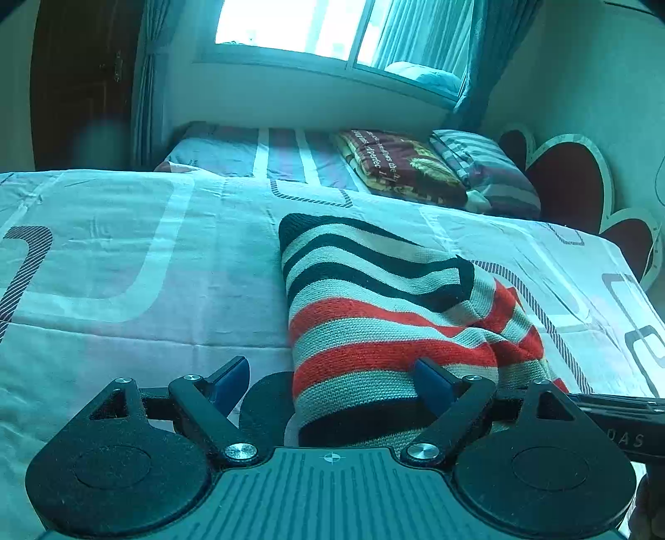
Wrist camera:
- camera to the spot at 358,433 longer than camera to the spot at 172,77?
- no
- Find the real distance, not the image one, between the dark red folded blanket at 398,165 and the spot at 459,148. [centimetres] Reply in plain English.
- They're about 52.1 centimeters apart.
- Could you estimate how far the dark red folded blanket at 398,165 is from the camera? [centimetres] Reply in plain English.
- Maybe 117.4 centimeters.
